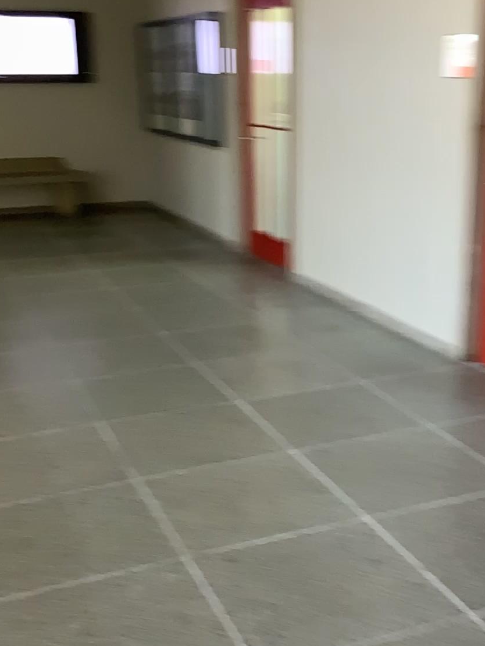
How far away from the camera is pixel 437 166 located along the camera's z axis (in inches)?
191

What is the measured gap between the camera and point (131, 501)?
350 cm

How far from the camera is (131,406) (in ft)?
14.6

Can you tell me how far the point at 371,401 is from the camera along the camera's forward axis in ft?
14.6

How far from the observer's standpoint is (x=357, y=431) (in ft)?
13.5

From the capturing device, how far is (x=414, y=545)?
3127 millimetres

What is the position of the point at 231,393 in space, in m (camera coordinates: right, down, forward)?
(-0.05, 0.35, 4.61)

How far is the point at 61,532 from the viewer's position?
327cm

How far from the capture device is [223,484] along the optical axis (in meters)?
3.63

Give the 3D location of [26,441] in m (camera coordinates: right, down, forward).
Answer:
(-0.94, 0.52, 4.07)

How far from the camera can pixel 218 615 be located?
275 centimetres
